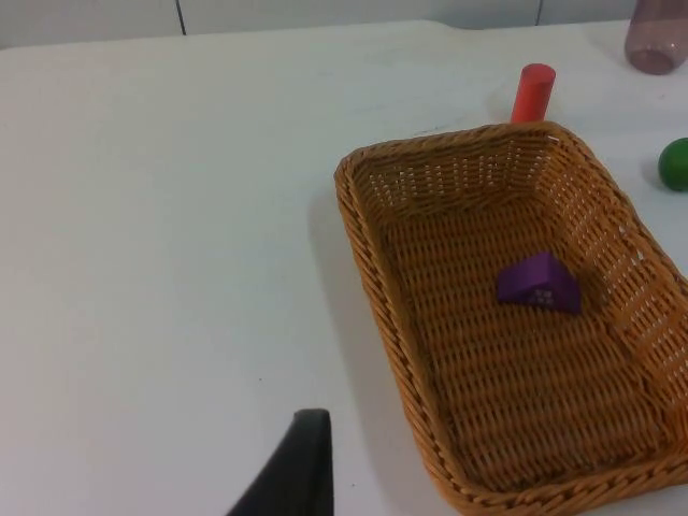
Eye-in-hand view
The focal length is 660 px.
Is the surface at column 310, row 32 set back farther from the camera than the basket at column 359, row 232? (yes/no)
Yes

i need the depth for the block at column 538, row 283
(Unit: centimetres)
It's 47.4 cm away.

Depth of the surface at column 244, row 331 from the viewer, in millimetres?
About 485 mm.

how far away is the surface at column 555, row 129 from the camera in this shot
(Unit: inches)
Roughly 21.1 in.

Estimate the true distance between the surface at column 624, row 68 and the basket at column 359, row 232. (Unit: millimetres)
About 412 mm apart.

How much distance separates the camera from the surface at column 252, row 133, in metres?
0.640 m.

